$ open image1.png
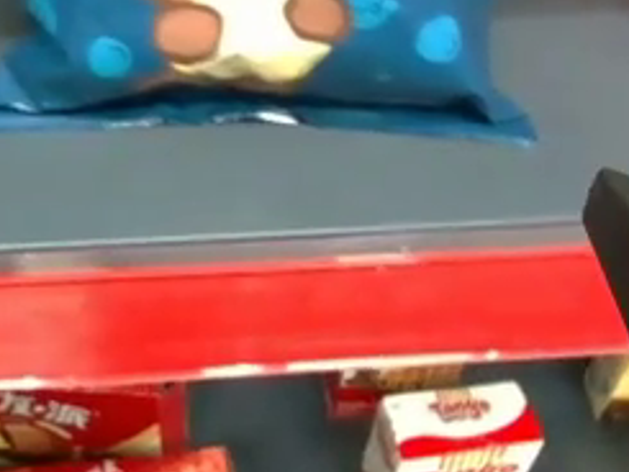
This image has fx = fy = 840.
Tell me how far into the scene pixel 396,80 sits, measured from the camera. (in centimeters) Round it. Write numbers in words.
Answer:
Twenty-nine centimetres
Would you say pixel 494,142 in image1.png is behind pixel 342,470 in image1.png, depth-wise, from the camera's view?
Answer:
No
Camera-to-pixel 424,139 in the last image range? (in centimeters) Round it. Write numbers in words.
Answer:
Thirty-one centimetres
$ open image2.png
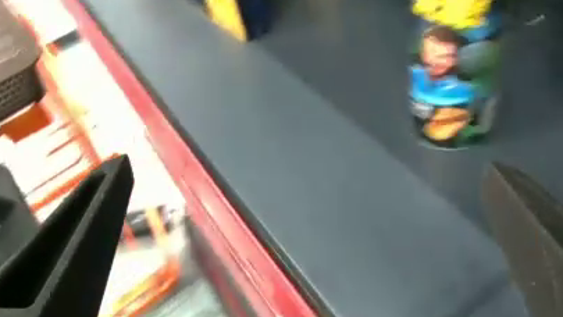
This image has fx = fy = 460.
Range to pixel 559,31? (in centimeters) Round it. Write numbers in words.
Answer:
Forty-two centimetres
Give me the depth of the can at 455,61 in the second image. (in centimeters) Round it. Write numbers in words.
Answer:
Thirty-two centimetres
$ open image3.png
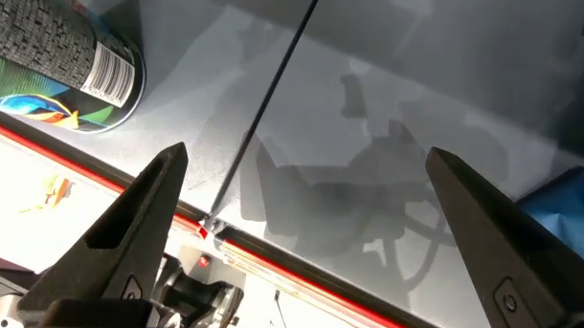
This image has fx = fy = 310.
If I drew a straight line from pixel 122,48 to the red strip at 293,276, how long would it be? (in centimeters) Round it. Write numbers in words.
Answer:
Sixteen centimetres
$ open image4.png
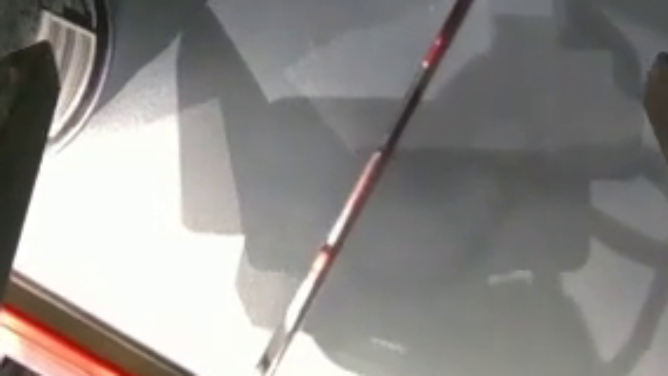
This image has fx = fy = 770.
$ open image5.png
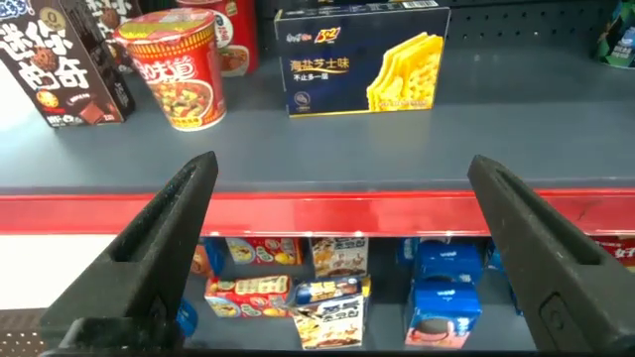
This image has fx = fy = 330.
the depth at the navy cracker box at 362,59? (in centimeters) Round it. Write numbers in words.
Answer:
Thirty centimetres
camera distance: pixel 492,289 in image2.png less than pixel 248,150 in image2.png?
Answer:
Yes
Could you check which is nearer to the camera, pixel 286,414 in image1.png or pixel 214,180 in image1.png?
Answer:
Pixel 214,180 in image1.png
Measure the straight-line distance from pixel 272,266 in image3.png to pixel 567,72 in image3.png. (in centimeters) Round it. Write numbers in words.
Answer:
Twenty-one centimetres
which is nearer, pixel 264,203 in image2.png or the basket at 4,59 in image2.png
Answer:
Pixel 264,203 in image2.png
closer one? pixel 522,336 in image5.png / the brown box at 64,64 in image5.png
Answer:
The brown box at 64,64 in image5.png
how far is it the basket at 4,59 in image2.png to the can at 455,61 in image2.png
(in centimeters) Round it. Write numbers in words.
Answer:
Sixty-seven centimetres
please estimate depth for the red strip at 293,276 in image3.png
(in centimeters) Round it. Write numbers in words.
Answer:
Eighteen centimetres
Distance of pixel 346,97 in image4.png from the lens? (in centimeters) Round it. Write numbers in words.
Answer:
Nineteen centimetres
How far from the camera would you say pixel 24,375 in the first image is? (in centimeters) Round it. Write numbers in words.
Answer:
Twenty-seven centimetres
